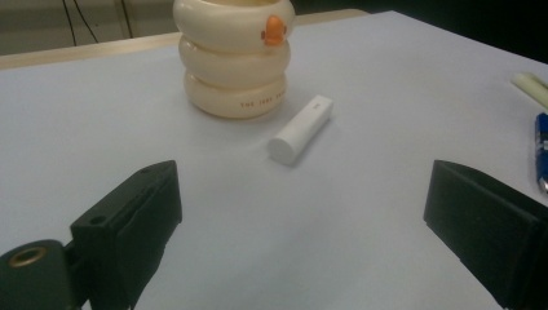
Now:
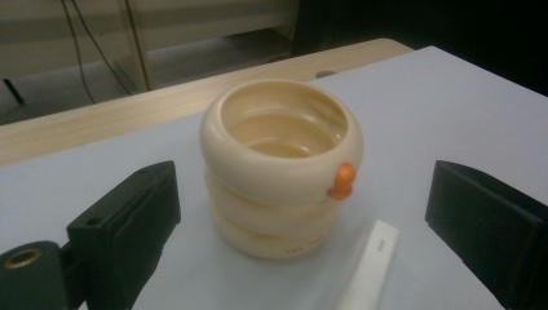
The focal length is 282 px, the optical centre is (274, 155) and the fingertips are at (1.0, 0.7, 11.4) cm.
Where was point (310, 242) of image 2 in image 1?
[260, 100]
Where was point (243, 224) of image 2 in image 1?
[208, 77]
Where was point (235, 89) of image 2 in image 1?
out of view
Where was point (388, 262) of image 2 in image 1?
[320, 116]
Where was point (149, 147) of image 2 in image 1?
[134, 65]
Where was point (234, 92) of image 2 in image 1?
out of view
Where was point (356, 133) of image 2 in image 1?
[286, 5]
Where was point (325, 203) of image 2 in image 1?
[266, 56]
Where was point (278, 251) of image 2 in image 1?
[235, 104]
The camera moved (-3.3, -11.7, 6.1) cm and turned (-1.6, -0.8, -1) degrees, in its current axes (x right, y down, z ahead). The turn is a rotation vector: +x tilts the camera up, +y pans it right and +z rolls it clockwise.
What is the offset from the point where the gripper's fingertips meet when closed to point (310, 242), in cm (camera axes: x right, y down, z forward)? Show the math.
In image 1: (260, 100)
Lens distortion: small
With the camera's turn undone = (260, 100) rotated by (1.6, 0.8, 1) degrees = (265, 92)
Parallax in y = 92 − 242 = -150 px
Pixels from centre = 92 − 155 = -63 px
Depth = (focal length × move down − pixels from centre × move ahead) / parallax = (282 × (-11.7) − (-63) × 6.1) / (-150) = (-3299.4 − (-384.3)) / (-150) = -2915.1 / (-150) = 19.4 cm
Right of the camera = (x − centre x) × depth / focal length = (310 − 274) × 19.4 / 282 = 2.5 cm
Down from the camera = (y − centre y) × depth / focal length = (242 − 155) × 19.4 / 282 = 6.0 cm
From the fingertips = (right, down, depth) − fingertips = (2.5, 6.0, 19.4) − (1.0, 0.7, 11.4) = (1.5, 5.3, 8.0) cm
Between the fingers? no
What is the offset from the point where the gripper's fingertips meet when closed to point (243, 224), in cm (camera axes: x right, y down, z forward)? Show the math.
In image 1: (208, 77)
Lens distortion: small
With the camera's turn undone = (208, 77) rotated by (1.6, 0.8, 1) degrees = (213, 68)
Parallax in y = 68 − 224 = -156 px
Pixels from centre = 68 − 155 = -87 px
Depth = (focal length × move down − pixels from centre × move ahead) / parallax = (282 × (-11.7) − (-87) × 6.1) / (-156) = (-3299.4 − (-530.7)) / (-156) = -2768.7 / (-156) = 17.7 cm
Right of the camera = (x − centre x) × depth / focal length = (243 − 274) × 17.7 / 282 = -1.9 cm
Down from the camera = (y − centre y) × depth / focal length = (224 − 155) × 17.7 / 282 = 4.3 cm
From the fingertips = (right, down, depth) − fingertips = (-1.9, 4.3, 17.7) − (1.0, 0.7, 11.4) = (-2.9, 3.6, 6.3) cm
Between the fingers? no
